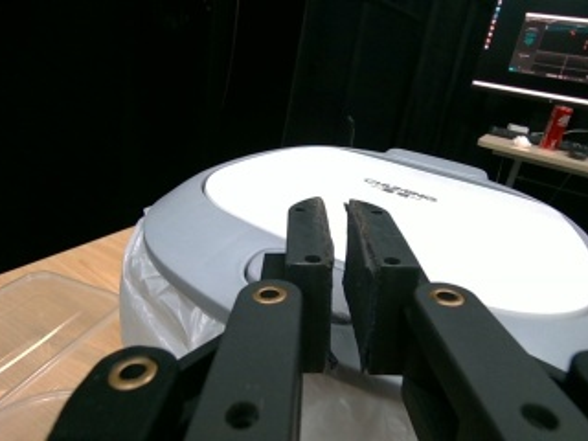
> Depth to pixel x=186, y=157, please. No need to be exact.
Roughly 1.6 m.
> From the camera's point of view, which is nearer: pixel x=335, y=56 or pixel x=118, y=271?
Pixel x=118, y=271 sits closer.
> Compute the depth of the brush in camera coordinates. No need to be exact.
I don't see the brush anywhere in the frame.
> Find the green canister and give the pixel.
I don't see the green canister anywhere in the frame.
